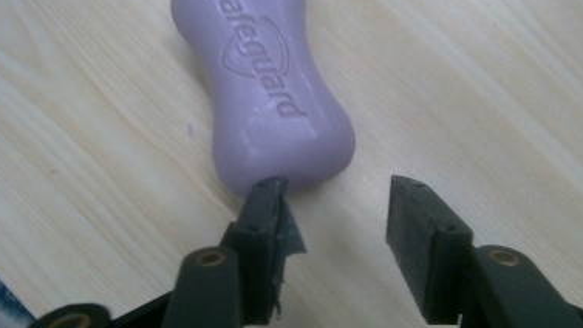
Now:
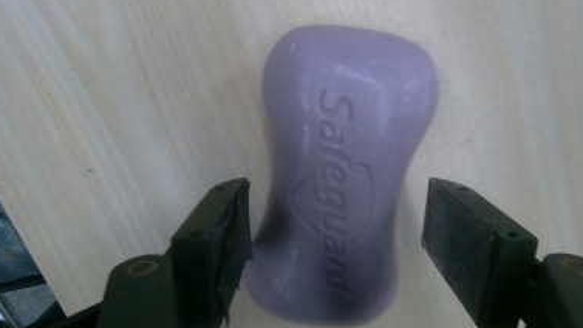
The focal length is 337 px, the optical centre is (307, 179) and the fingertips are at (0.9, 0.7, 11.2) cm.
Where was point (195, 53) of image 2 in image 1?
[120, 46]
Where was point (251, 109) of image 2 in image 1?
[179, 66]
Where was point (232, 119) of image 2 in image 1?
[167, 80]
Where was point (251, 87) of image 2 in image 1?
[170, 50]
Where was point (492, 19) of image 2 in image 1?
out of view
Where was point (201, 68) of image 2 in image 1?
[129, 54]
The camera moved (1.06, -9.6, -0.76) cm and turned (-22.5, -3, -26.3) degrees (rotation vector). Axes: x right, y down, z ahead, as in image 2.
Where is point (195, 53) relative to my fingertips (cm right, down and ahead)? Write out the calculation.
In image 1: (120, 46)
Lens distortion: small
Corrected for the turn = (120, 46) rotated by (22.5, 3, 26.3) degrees = (220, -236)
Parallax in y = -236 - 53 = -289 px
Pixels from centre = -236 - 179 = -415 px
Depth = (focal length * move down - pixels from centre * move ahead) / parallax = (337 * (-9.6) - (-415) * (-0.76)) / (-289) = (-3235.2 - 315.4) / (-289) = -3550.6 / (-289) = 12.3 cm
Right of the camera = (x - centre x) * depth / focal length = (195 - 307) * 12.3 / 337 = -4.1 cm
Down from the camera = (y - centre y) * depth / focal length = (53 - 179) * 12.3 / 337 = -4.6 cm
From the fingertips = (right, down, depth) - fingertips = (-4.1, -4.6, 12.3) - (0.9, 0.7, 11.2) = (-5.0, -5.3, 1.1) cm
Between the fingers? no
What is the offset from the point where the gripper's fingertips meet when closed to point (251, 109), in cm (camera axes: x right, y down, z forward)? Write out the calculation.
In image 1: (179, 66)
Lens distortion: small
Corrected for the turn = (179, 66) rotated by (22.5, 3, 26.3) degrees = (280, -166)
Parallax in y = -166 - 109 = -275 px
Pixels from centre = -166 - 179 = -345 px
Depth = (focal length * move down - pixels from centre * move ahead) / parallax = (337 * (-9.6) - (-345) * (-0.76)) / (-275) = (-3235.2 - 262.2) / (-275) = -3497.4 / (-275) = 12.7 cm
Right of the camera = (x - centre x) * depth / focal length = (251 - 307) * 12.7 / 337 = -2.1 cm
Down from the camera = (y - centre y) * depth / focal length = (109 - 179) * 12.7 / 337 = -2.6 cm
From the fingertips = (right, down, depth) - fingertips = (-2.1, -2.6, 12.7) - (0.9, 0.7, 11.2) = (-3.0, -3.3, 1.5) cm
Between the fingers? no
